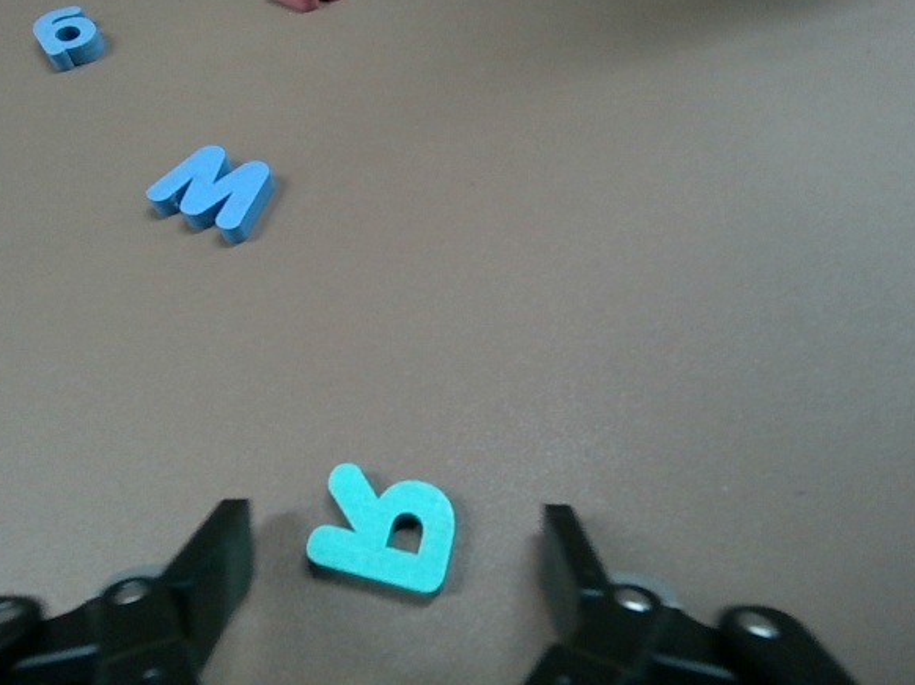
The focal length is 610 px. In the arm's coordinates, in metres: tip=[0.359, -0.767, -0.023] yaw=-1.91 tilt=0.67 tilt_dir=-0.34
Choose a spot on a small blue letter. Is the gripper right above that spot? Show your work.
Small blue letter: at (69, 36)
Going straight down, the gripper lands at: (397, 544)
Offset right in the picture ≈ -0.147 m
Offset up in the picture ≈ 0.211 m
Picture right, in the arm's axes = (cos(yaw), sin(yaw)) = (cos(-1.91), sin(-1.91)) = (-0.333, -0.943)
Picture up, in the arm's axes = (-sin(yaw), cos(yaw)) = (0.943, -0.333)
Move = offset right * picture right + offset up * picture up = -0.147 * (-0.333, -0.943) + 0.211 * (0.943, -0.333) = (0.248, 0.068) m
Target = tip + move = (0.359, -0.767) + (0.248, 0.068) = (0.607, -0.699) m
Distance to move = sqrt(0.248^2 + 0.068^2) = 0.257 m
Lined up (within 0.02 m)? 0.257 >= 0.02, so no
